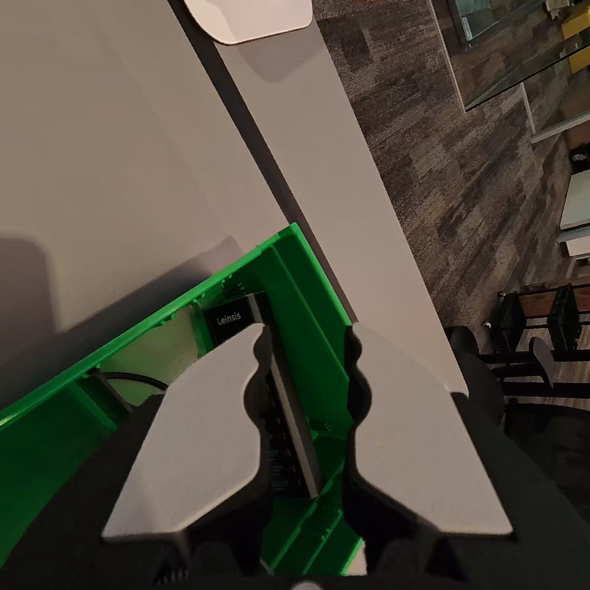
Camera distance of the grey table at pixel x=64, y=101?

27.3 centimetres

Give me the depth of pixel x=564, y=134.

403.2 centimetres

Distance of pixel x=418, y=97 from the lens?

207.9 centimetres

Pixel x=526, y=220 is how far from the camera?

299.1 centimetres

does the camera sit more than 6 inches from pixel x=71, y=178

Yes

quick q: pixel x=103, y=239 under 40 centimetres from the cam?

Yes

